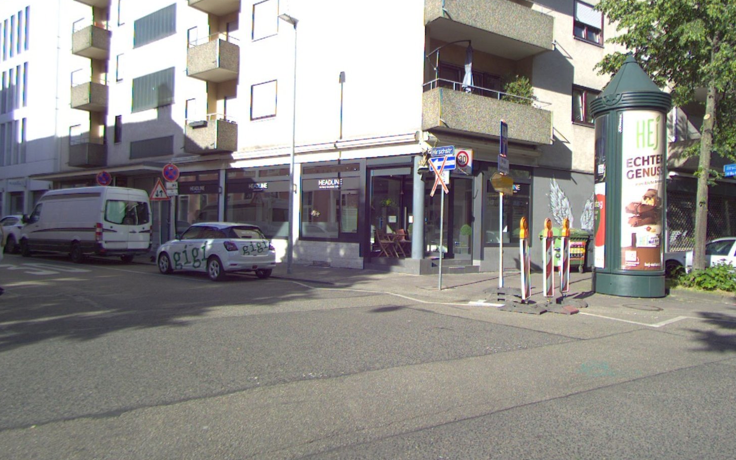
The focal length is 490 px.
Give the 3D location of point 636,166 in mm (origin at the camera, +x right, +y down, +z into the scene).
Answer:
(5955, -1349, 10806)

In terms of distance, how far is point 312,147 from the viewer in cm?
1661

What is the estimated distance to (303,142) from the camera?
17.3m

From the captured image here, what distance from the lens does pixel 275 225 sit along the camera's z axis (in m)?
23.2

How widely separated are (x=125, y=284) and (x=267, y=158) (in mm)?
8008

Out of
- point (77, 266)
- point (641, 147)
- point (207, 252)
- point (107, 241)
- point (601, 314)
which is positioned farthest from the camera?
point (107, 241)

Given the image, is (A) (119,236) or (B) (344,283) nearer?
(B) (344,283)

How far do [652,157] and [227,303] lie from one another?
376 inches

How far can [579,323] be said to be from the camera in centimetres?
784

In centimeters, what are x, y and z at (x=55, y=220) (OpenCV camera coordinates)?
(-1138, -33, 1827)

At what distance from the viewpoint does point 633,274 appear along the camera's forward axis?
10802 millimetres

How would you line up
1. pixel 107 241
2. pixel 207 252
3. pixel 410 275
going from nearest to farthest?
pixel 207 252 → pixel 410 275 → pixel 107 241

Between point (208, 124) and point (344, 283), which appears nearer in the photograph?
point (344, 283)

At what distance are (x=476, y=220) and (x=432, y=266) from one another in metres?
2.18

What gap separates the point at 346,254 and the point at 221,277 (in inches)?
163

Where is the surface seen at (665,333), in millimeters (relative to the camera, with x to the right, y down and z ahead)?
(4347, 1441, 7157)

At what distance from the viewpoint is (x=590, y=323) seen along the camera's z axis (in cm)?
786

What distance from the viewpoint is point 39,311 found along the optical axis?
807cm

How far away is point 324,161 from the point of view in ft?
54.6

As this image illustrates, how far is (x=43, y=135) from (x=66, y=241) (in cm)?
1597

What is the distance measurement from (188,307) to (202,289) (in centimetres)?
225

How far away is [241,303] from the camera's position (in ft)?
29.7

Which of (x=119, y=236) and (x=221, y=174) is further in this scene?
(x=221, y=174)
